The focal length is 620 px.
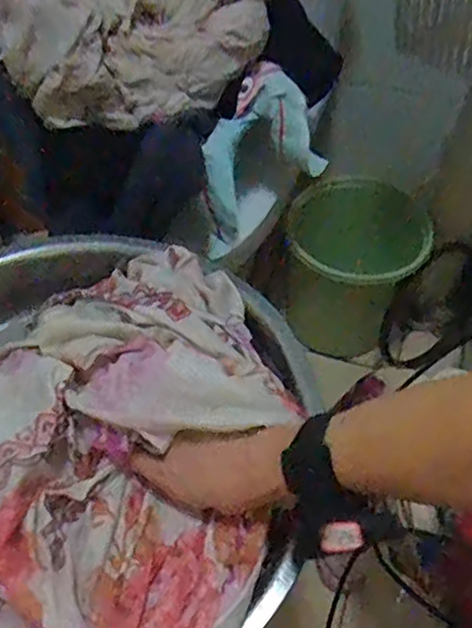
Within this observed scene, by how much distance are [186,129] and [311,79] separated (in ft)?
1.167

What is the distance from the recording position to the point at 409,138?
1.039 meters

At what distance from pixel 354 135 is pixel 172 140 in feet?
1.375

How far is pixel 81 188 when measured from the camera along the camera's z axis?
0.829 m

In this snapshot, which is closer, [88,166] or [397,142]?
[88,166]

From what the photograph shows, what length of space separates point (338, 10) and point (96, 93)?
1.544 feet

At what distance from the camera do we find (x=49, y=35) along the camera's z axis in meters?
0.715

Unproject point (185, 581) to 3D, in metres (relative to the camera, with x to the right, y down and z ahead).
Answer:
(-0.038, 0.199, 0.447)

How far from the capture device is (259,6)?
33.28 inches

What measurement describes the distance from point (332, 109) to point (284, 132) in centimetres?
25.8

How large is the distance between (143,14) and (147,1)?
2.0 centimetres

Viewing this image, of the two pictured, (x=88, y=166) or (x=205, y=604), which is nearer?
(x=205, y=604)

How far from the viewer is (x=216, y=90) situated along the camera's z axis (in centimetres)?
83.0

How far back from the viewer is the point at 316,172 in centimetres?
97.3

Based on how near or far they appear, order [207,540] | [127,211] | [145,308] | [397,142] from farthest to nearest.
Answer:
[397,142] > [127,211] > [145,308] > [207,540]

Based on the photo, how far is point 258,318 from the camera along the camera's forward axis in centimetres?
61.3

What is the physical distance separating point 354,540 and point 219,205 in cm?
54.8

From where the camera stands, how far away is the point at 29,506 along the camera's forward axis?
0.430m

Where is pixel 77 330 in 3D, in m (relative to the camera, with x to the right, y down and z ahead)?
(-0.136, 0.014, 0.519)

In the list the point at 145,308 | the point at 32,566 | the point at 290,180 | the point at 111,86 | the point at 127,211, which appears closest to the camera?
the point at 32,566

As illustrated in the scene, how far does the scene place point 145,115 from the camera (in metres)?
0.798

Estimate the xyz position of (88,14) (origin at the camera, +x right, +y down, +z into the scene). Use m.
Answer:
(-0.174, -0.349, 0.732)

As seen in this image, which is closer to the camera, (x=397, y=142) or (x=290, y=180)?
(x=290, y=180)
